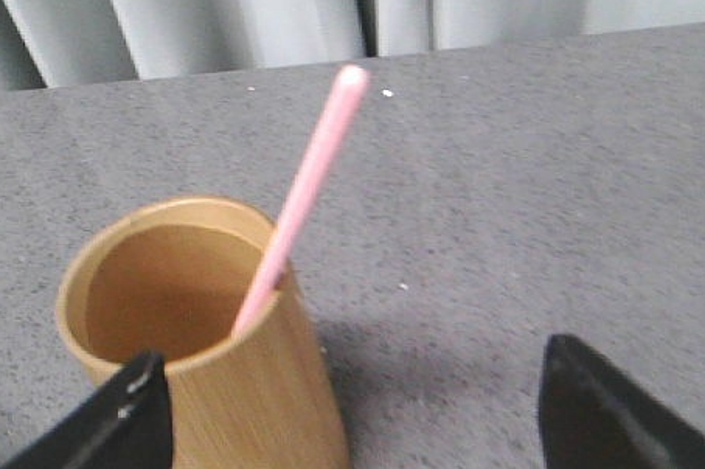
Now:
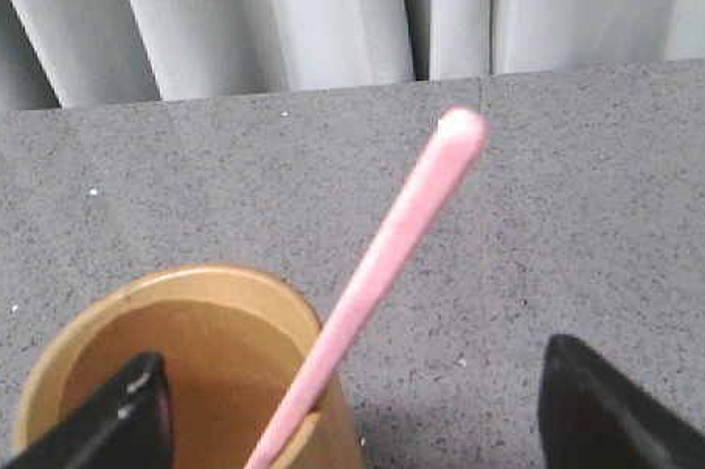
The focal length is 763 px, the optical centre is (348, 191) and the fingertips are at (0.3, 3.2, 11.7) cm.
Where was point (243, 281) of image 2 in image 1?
[222, 209]
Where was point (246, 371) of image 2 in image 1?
[226, 283]
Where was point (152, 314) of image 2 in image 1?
[151, 236]
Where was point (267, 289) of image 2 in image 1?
[242, 214]
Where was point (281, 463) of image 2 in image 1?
[255, 323]
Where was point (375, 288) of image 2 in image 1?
[313, 189]
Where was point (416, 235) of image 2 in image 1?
[333, 149]
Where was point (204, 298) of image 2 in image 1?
[191, 223]
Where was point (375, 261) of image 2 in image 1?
[309, 170]
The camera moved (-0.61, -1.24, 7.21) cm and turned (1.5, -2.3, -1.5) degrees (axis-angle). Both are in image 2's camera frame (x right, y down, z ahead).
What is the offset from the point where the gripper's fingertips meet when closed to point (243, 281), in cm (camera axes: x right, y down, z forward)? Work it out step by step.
In image 1: (222, 209)
Lens distortion: small
Without the rotation = (222, 209) rotated by (-1.5, 2.3, 1.5) degrees = (252, 226)
Disparity in y = 226 - 281 = -55 px
Pixels from centre = 226 - 191 = 35 px
Depth = (focal length · move down - pixels from centre · move ahead) / disparity = (763 · (-1.24) - 35 · 7.21) / (-55) = (-946.12 - 252.35) / (-55) = -1198.47 / (-55) = 21.8 cm
Right of the camera = (x - centre x) · depth / focal length = (243 - 348) · 21.8 / 763 = -3.0 cm
Down from the camera = (y - centre y) · depth / focal length = (281 - 191) · 21.8 / 763 = 2.6 cm
From the fingertips = (right, down, depth) - fingertips = (-3.0, 2.6, 21.8) - (0.3, 3.2, 11.7) = (-3.3, -0.6, 10.1) cm
Would the fingertips close on that exact spot? no
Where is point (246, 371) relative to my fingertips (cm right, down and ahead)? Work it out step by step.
In image 1: (226, 283)
Lens distortion: small
Without the rotation = (226, 283) rotated by (-1.5, 2.3, 1.5) degrees = (254, 300)
Disparity in y = 300 - 371 = -71 px
Pixels from centre = 300 - 191 = 109 px
Depth = (focal length · move down - pixels from centre · move ahead) / disparity = (763 · (-1.24) - 109 · 7.21) / (-71) = (-946.12 - 785.89) / (-71) = -1732.01 / (-71) = 24.4 cm
Right of the camera = (x - centre x) · depth / focal length = (246 - 348) · 24.4 / 763 = -3.3 cm
Down from the camera = (y - centre y) · depth / focal length = (371 - 191) · 24.4 / 763 = 5.8 cm
From the fingertips = (right, down, depth) - fingertips = (-3.3, 5.8, 24.4) - (0.3, 3.2, 11.7) = (-3.6, 2.6, 12.7) cm
Would the fingertips close on that exact spot? no
